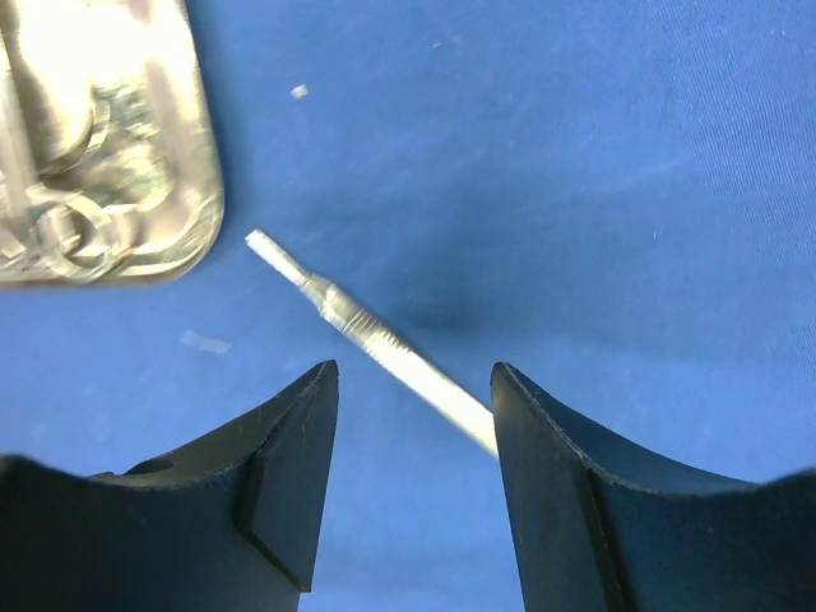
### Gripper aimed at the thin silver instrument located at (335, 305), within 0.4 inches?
nope

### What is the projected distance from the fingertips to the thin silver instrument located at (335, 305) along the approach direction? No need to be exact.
About 3 centimetres, forward only.

